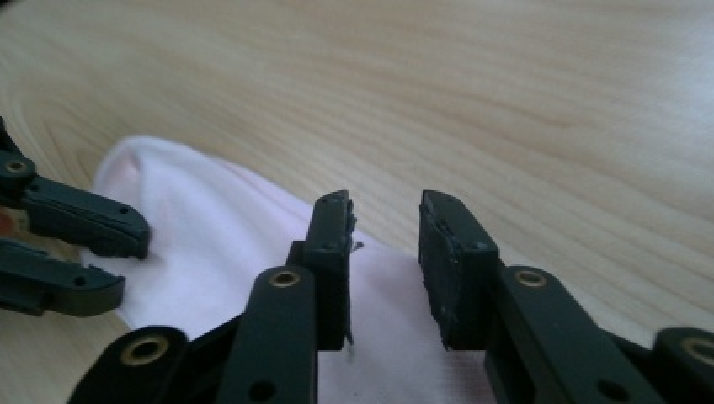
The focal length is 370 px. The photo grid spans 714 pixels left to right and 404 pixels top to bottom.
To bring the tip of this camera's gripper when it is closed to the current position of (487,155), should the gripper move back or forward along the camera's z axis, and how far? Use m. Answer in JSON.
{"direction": "forward", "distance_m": 0.031}

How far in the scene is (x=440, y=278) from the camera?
0.273 feet

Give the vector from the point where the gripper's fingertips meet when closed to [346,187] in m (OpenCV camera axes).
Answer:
(-0.013, -0.012, 0.038)

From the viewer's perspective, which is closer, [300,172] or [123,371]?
[123,371]

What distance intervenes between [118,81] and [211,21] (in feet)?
0.236

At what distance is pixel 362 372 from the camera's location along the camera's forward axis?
110mm

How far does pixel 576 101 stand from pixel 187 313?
0.165 metres

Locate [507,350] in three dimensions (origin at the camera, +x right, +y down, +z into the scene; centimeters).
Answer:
(2.8, 2.8, 6.8)

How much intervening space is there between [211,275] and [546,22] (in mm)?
187

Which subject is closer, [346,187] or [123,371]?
[123,371]

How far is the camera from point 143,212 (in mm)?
155

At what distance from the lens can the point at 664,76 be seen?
14.5 cm

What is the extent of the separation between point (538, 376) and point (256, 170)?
0.456 feet

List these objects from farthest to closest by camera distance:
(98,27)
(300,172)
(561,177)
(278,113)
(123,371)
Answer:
1. (98,27)
2. (278,113)
3. (300,172)
4. (561,177)
5. (123,371)

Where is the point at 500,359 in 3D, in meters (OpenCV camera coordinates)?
(0.028, 0.031, 0.071)

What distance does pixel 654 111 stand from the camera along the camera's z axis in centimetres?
13.8

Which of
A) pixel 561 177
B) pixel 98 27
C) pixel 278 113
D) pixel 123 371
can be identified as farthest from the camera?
pixel 98 27

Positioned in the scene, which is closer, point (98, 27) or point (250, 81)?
point (250, 81)

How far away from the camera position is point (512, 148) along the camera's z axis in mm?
143

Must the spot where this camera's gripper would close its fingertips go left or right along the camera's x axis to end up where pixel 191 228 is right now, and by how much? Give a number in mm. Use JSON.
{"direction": "left", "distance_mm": 69}

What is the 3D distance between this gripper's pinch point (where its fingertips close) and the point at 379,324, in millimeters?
33

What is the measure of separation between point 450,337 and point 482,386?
0.82 inches

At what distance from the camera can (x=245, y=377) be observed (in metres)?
0.046

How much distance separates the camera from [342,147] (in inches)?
6.39

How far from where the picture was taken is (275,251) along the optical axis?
0.117 metres

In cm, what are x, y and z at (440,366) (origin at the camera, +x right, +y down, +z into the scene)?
(2.3, 4.6, 10.1)

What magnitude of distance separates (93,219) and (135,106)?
0.109 m
